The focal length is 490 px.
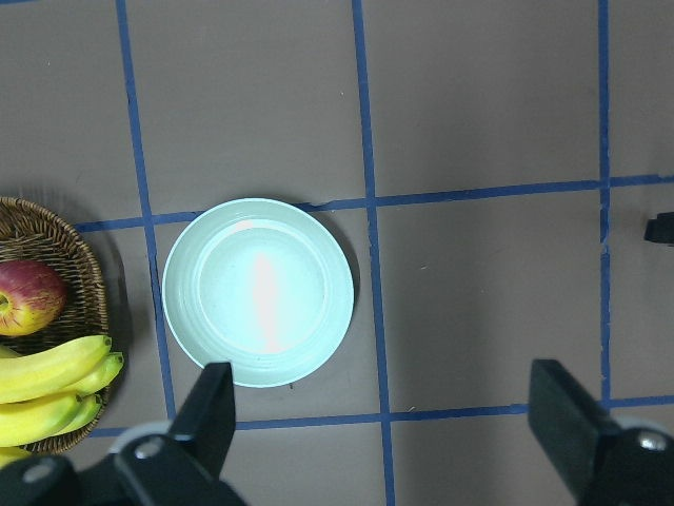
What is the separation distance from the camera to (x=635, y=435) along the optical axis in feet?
0.334

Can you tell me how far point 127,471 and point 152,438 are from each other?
0.45 inches

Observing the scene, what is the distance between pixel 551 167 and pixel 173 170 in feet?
1.277

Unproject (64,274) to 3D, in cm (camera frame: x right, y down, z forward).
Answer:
(-29.8, 2.5, 52.2)

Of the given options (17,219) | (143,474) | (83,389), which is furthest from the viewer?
(17,219)

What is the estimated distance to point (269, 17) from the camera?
19.33 inches

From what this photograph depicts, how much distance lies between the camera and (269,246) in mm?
515

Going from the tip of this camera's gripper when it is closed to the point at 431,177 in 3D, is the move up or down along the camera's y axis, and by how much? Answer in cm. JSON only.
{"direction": "up", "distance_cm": 11.4}

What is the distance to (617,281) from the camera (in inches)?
20.24

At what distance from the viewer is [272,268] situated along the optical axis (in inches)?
20.44

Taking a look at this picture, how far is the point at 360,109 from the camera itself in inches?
19.67

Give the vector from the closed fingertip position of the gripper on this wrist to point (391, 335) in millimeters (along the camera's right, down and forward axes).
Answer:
(38, 52, 371)

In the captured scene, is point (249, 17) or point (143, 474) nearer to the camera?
point (143, 474)

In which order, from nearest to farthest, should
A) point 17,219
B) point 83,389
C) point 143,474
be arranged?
1. point 143,474
2. point 83,389
3. point 17,219

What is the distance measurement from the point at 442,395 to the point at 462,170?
24.3cm

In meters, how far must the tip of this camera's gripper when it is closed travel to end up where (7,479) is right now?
0.101

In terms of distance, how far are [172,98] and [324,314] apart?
27.3cm

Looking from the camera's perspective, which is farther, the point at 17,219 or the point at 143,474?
the point at 17,219

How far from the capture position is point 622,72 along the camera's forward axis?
1.594 feet

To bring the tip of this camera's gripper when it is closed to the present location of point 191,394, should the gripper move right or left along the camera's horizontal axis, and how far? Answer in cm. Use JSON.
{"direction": "left", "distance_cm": 5.0}

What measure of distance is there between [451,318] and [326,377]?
0.149m

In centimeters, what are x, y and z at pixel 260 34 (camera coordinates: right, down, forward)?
(-8.5, -21.8, 49.4)

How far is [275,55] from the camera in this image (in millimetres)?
496

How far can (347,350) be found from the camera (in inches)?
21.02

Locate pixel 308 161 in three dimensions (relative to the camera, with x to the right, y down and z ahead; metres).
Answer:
(-0.039, -0.092, 0.509)

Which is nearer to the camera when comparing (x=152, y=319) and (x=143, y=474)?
(x=143, y=474)

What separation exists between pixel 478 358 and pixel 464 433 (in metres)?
0.087
